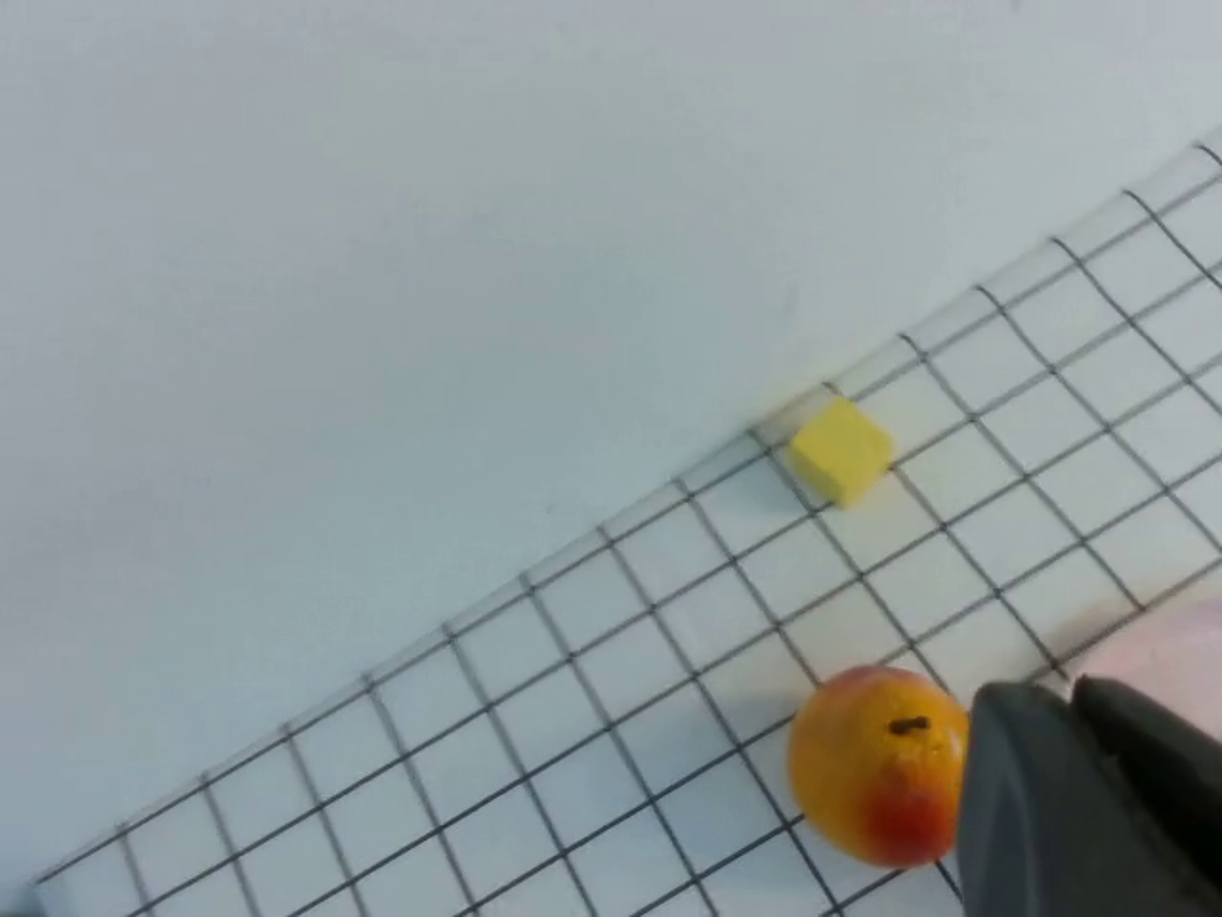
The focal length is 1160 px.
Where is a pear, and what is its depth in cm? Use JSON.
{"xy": [875, 759], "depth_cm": 48.0}
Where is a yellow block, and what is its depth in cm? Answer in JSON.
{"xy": [839, 451], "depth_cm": 59.5}
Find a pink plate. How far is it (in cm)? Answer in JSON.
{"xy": [1173, 658], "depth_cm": 54.2}
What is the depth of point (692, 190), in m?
0.431
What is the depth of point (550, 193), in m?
0.391
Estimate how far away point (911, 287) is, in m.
0.597
